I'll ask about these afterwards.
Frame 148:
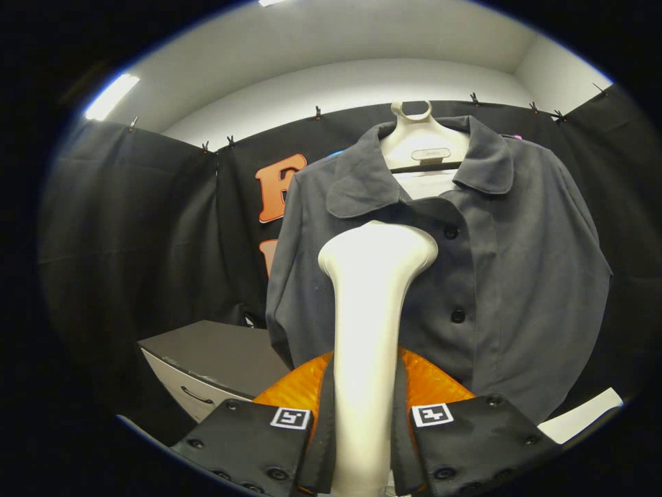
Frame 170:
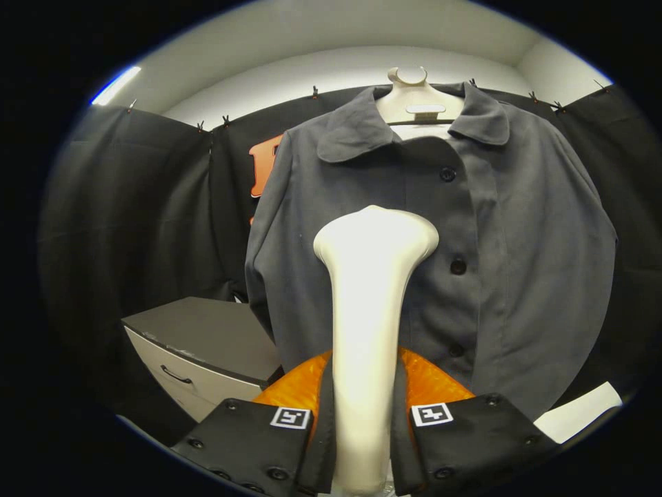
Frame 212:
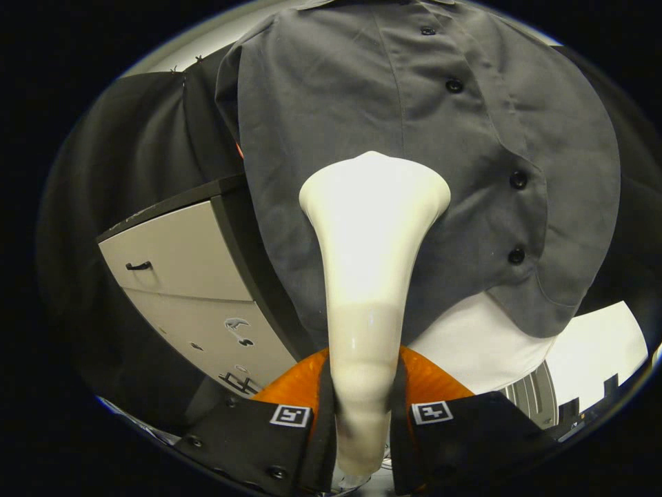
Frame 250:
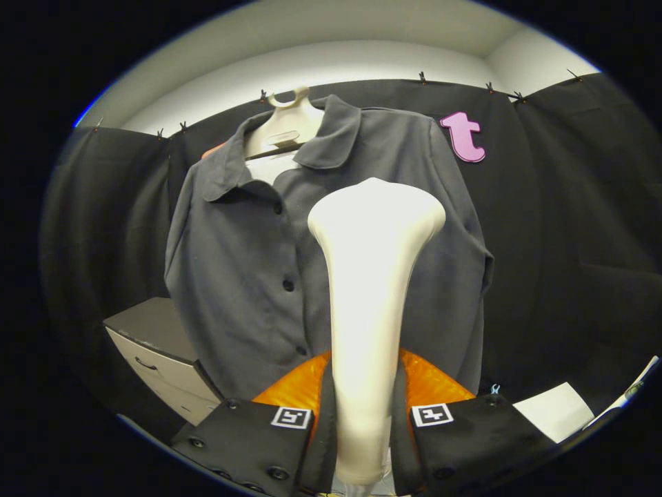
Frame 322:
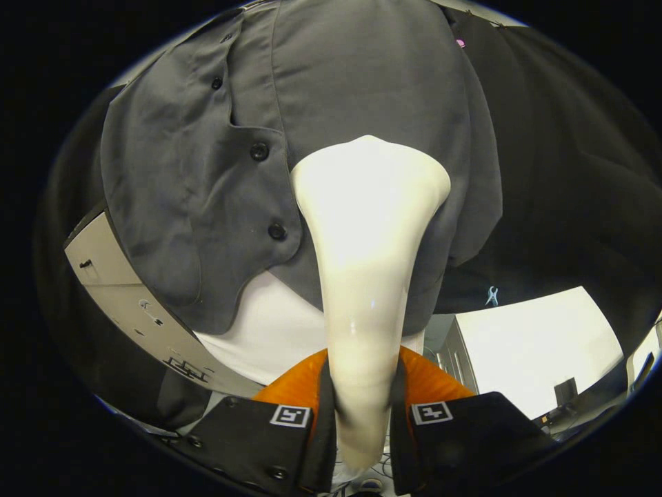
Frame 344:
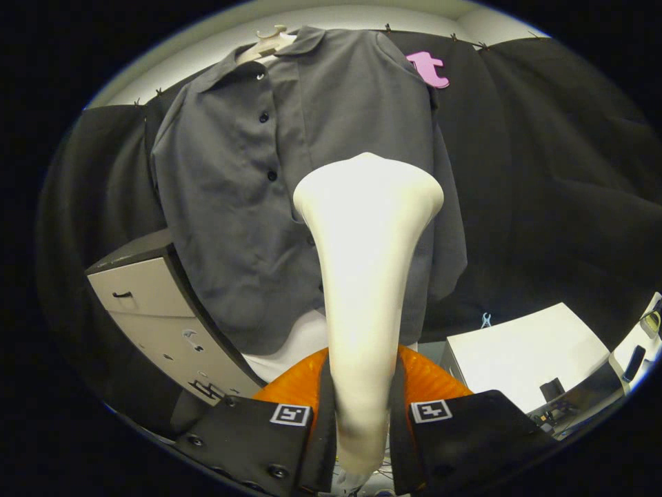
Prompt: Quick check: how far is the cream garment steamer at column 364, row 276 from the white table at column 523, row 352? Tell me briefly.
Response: It comes to 759 millimeters.

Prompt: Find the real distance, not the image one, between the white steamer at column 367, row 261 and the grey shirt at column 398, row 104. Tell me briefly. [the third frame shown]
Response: Best guess: 156 millimeters.

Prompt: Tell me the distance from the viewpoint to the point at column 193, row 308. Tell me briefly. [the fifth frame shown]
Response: It's about 264 millimeters away.

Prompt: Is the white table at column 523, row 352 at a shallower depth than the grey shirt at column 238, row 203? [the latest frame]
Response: No

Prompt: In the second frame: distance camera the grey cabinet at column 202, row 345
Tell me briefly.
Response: Estimated at 314 millimeters.

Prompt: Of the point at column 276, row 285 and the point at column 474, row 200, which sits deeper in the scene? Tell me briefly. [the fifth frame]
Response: I'd go with the point at column 276, row 285.

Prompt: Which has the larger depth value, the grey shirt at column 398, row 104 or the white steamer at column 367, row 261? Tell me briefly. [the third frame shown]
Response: The grey shirt is more distant.

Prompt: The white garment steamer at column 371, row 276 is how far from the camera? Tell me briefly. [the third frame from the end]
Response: Maybe 115 millimeters.

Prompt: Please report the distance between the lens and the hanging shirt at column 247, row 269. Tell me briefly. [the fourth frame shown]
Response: Around 265 millimeters.

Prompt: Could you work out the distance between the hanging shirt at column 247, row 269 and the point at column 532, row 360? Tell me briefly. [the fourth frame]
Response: About 1438 millimeters, straight-line.

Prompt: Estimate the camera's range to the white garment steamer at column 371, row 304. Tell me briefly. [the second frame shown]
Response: Estimated at 115 millimeters.

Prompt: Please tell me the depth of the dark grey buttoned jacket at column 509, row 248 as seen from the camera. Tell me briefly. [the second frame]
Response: 152 millimeters, roughly.

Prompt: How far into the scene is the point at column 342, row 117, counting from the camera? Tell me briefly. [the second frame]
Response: Somewhere near 218 millimeters.

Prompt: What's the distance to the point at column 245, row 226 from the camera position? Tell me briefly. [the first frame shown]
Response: Roughly 1148 millimeters from the viewpoint.

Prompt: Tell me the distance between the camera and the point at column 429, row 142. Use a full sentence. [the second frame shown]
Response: The camera is 157 millimeters from the point at column 429, row 142.

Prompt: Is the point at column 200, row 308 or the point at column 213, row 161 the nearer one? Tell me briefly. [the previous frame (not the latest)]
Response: the point at column 213, row 161

